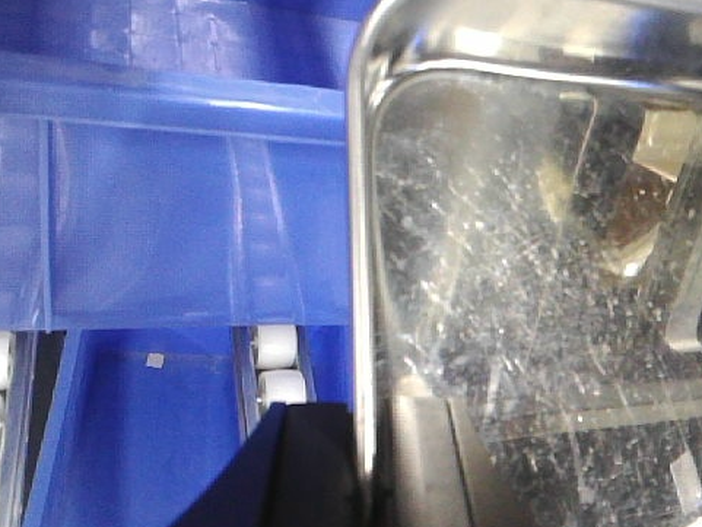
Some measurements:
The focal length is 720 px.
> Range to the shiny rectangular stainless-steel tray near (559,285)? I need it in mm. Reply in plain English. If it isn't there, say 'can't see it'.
Looks like 170 millimetres.
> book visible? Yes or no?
No.
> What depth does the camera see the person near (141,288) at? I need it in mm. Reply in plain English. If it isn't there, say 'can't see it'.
can't see it
